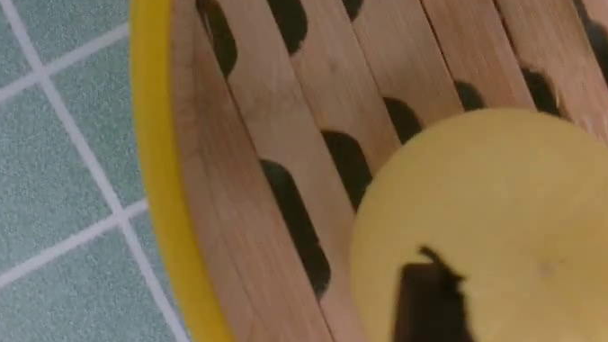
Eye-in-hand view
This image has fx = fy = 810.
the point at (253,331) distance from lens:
172 millimeters.
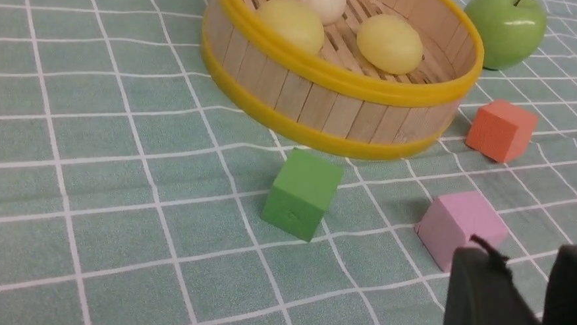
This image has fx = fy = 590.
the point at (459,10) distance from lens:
495 millimeters.
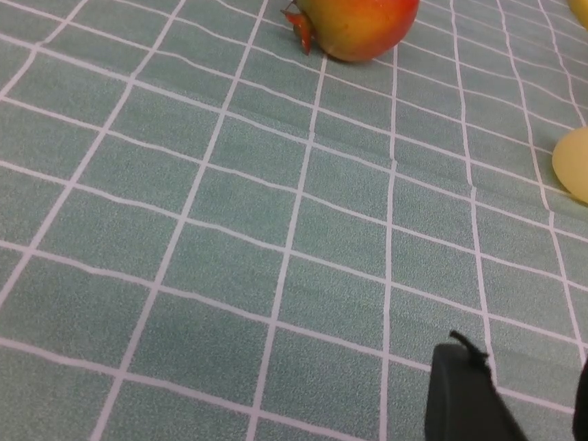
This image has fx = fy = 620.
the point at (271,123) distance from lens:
326 millimeters.
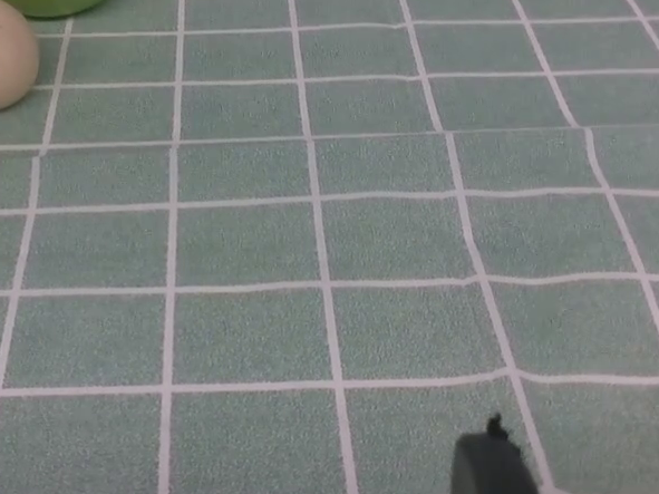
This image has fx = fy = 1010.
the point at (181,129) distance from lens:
374 millimeters.
